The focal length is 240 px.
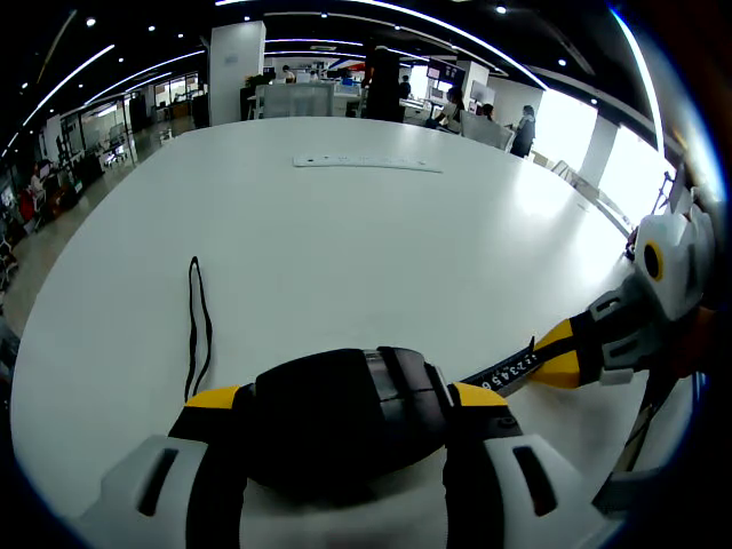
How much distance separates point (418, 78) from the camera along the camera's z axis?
3.716 meters

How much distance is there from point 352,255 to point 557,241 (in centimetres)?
40.9

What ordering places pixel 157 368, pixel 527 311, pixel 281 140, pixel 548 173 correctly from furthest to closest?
pixel 548 173 > pixel 281 140 > pixel 527 311 > pixel 157 368

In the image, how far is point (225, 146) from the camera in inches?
17.86

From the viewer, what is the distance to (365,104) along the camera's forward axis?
232.7 centimetres

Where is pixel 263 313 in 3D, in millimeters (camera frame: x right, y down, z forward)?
(-68, 27, 169)

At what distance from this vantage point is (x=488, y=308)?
0.200 meters

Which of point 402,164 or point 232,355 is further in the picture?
point 402,164

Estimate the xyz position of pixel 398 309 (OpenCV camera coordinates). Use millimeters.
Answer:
(34, 25, 188)

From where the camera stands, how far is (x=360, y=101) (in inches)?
95.40

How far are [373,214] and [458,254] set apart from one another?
0.110 metres

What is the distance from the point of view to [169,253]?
197mm

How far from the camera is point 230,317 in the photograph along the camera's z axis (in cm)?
16.2

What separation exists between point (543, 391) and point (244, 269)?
11.14 inches

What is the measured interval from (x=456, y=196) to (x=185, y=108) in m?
6.177

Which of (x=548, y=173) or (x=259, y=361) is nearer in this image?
(x=259, y=361)

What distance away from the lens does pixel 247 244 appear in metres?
0.220

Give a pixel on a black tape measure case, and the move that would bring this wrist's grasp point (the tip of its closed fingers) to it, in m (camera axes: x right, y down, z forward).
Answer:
(343, 416), offset (-0.007, -0.016, -0.051)
